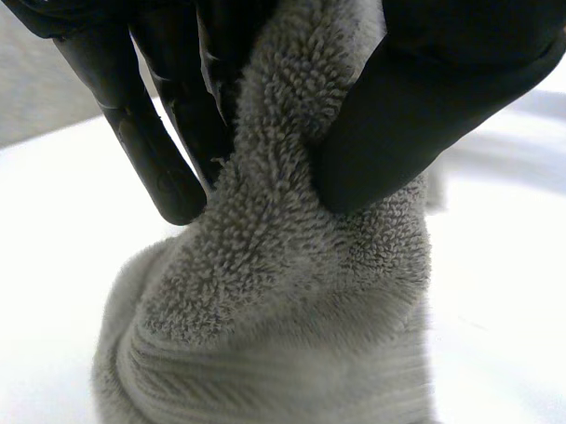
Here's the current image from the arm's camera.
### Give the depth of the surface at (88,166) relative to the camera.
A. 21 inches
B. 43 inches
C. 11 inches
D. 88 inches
A

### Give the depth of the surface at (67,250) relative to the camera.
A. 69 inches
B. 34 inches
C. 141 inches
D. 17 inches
D

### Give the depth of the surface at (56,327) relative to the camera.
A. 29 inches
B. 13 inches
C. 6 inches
B

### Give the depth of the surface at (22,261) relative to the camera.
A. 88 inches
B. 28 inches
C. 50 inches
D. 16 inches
D

